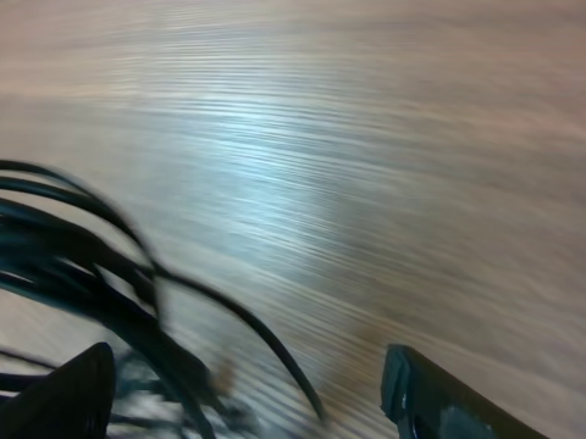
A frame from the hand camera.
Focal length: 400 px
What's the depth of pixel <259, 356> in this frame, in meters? 0.200
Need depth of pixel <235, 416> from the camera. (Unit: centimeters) 20.0
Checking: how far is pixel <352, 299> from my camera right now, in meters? 0.184
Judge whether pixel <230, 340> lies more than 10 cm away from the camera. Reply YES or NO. YES
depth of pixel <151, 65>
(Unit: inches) 11.0
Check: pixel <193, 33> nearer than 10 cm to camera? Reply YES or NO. NO
